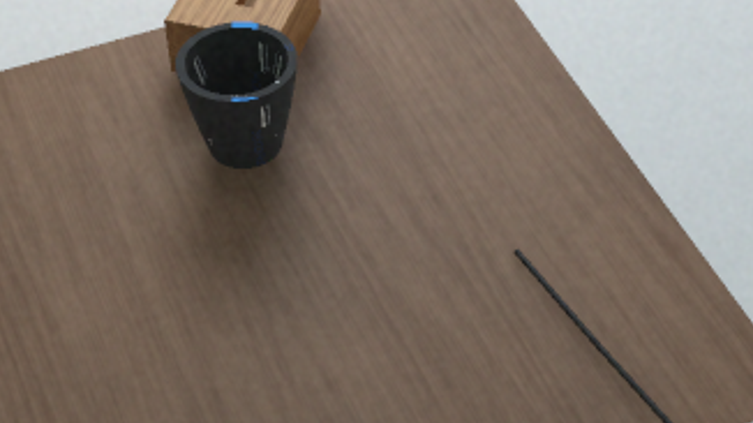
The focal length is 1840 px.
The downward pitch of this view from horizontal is 45 degrees.
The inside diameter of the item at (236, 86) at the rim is 56 mm.
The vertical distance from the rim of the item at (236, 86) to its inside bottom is 57 mm.
